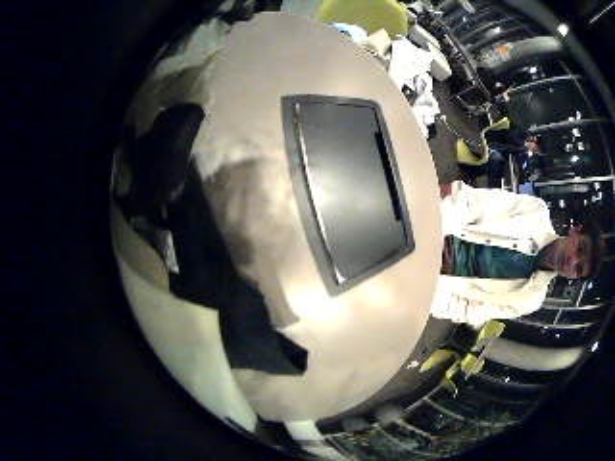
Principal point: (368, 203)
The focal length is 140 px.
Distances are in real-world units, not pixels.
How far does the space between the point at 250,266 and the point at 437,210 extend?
276mm

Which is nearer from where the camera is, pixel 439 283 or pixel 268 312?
pixel 268 312

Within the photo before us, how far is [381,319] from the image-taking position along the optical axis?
0.170 metres

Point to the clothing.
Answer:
(193, 241)

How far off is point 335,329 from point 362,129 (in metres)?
0.252

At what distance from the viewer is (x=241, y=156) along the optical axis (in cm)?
10.3

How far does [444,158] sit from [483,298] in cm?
157.0

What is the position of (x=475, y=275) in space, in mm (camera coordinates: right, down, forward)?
(406, 277, 432)

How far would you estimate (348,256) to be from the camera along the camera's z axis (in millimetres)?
151

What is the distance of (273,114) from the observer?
119mm

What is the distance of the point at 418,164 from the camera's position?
0.740ft

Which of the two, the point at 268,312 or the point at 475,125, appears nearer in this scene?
the point at 268,312

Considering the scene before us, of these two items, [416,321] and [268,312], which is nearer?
[268,312]

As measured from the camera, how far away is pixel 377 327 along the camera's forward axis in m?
0.166

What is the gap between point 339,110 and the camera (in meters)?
0.155

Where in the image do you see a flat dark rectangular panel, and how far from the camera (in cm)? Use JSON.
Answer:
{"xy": [356, 183], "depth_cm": 16.3}

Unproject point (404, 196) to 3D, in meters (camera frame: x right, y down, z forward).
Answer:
(0.050, -0.009, 0.199)

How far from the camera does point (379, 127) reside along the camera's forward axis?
187 millimetres

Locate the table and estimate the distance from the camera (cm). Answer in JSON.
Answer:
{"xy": [250, 116], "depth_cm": 10.6}

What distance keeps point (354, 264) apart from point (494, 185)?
299.1 centimetres
